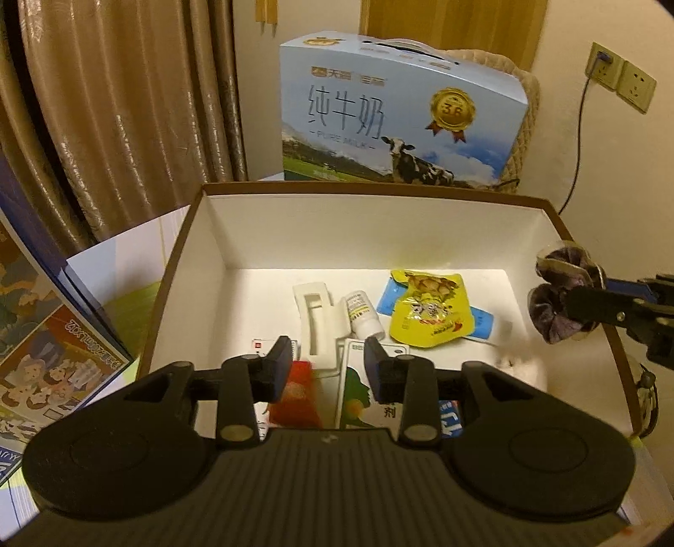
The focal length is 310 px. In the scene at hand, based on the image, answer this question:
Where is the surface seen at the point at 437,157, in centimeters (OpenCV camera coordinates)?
(11.6, -12.2, 31.3)

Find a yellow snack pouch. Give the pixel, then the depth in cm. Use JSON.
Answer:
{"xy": [430, 311], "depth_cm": 28.5}

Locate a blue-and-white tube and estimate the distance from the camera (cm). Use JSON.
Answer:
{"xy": [480, 328], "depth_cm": 27.9}

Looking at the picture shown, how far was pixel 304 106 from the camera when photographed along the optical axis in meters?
0.33

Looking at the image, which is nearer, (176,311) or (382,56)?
(176,311)

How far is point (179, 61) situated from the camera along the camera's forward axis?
0.77 metres

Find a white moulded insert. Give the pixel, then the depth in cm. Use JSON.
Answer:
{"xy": [316, 319], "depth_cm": 27.9}

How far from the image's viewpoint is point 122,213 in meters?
1.09

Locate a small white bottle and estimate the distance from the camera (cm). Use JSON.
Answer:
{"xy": [362, 315], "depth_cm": 28.1}

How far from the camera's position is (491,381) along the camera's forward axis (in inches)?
3.26

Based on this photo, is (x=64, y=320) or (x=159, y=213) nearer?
(x=64, y=320)

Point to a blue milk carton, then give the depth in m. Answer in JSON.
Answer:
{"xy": [400, 109], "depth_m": 0.291}

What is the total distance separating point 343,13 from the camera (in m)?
0.35

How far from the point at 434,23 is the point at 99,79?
98.9cm

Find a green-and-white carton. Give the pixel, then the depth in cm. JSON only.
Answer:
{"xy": [358, 387], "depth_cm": 23.3}

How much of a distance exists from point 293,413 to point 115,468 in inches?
6.82

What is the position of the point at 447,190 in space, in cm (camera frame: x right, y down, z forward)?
(10.3, -7.1, 25.7)

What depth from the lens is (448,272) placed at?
0.34 metres

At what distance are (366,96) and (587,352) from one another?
329 millimetres

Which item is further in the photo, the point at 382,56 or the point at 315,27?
the point at 315,27

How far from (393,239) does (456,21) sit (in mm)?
415

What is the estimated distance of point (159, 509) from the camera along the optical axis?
3.5 centimetres

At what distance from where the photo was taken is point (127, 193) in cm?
103.9
